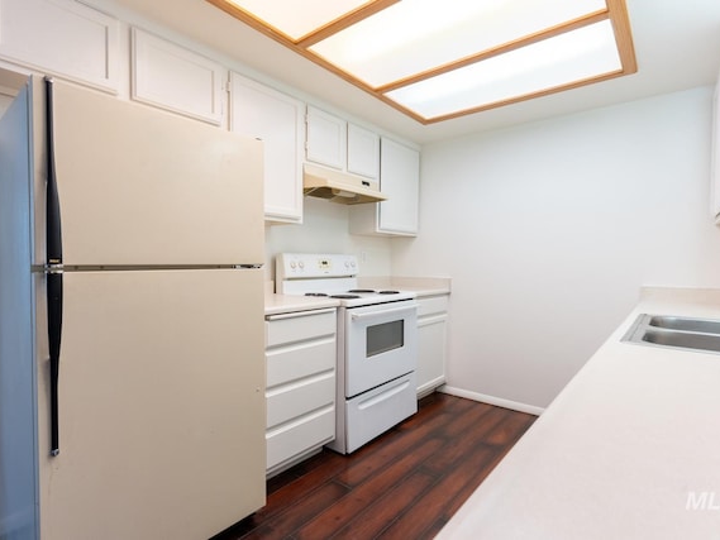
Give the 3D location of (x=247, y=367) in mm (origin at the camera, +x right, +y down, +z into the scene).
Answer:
(-446, 388, 1572)

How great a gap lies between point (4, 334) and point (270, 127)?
1.50 m

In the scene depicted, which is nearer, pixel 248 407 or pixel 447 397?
pixel 248 407

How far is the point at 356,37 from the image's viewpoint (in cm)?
178

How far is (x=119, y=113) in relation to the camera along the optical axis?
1.23 meters

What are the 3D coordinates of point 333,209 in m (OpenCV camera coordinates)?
(-0.20, -0.47, 3.04)

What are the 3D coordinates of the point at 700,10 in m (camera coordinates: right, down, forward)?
(1.37, -1.05, 1.53)

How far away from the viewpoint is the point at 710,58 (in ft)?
6.21

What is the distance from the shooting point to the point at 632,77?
82.3 inches

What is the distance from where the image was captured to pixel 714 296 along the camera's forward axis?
2141 mm

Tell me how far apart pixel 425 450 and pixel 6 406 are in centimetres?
193

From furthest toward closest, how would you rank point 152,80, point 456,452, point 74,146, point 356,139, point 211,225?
point 356,139 > point 456,452 > point 152,80 > point 211,225 > point 74,146

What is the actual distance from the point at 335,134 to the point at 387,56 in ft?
2.50

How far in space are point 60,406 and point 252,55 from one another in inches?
67.6

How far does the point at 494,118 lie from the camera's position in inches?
107

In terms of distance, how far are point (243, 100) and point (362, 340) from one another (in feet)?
4.80

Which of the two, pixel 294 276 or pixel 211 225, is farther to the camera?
pixel 294 276

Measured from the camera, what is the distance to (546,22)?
158 cm

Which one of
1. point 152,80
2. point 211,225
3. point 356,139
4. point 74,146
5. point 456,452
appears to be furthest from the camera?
point 356,139

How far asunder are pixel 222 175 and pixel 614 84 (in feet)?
7.15

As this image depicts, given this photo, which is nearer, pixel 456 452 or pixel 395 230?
pixel 456 452

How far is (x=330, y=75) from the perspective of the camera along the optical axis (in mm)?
2157

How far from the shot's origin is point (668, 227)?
2301 millimetres
